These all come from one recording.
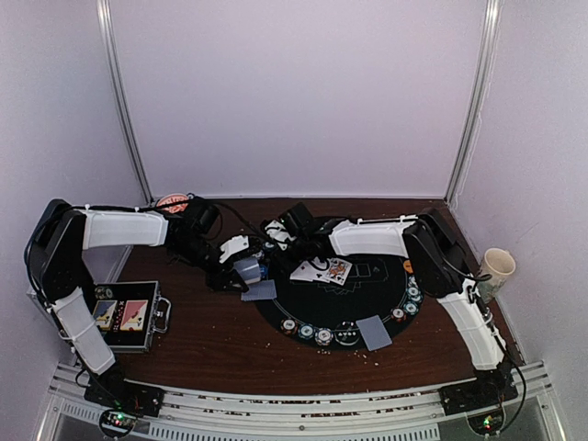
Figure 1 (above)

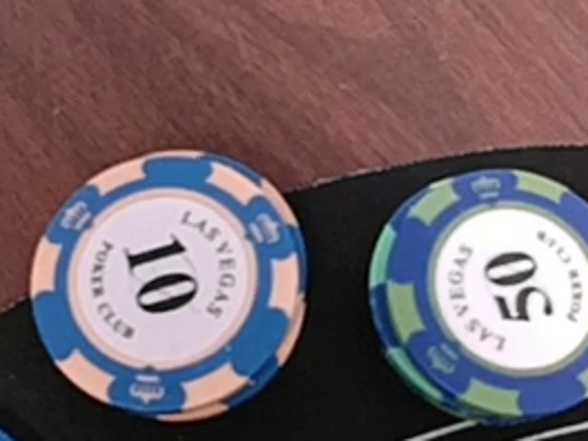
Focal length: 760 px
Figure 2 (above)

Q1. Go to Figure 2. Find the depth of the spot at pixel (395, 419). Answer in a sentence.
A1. From where the picture was taken, the spot at pixel (395, 419) is about 4.4 in away.

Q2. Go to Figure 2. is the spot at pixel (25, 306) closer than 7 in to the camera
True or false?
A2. true

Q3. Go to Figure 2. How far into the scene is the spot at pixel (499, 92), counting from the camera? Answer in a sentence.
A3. The camera sees the spot at pixel (499, 92) at a depth of 5.5 in.

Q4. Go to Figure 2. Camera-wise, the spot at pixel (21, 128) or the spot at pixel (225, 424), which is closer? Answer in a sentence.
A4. Looking at the spot at pixel (21, 128) and the spot at pixel (225, 424), what sits nearer the lens is the spot at pixel (225, 424).

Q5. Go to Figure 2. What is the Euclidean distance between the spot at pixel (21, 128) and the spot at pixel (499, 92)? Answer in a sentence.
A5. The spot at pixel (499, 92) lies at a distance from the spot at pixel (21, 128) of about 3.5 in.

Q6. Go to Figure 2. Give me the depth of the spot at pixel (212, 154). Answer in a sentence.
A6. The z-distance from the camera to the spot at pixel (212, 154) is 5.2 in.

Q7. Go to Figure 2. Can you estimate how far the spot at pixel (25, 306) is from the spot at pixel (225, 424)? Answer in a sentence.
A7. The spot at pixel (225, 424) and the spot at pixel (25, 306) sit about 1.5 in from each other.

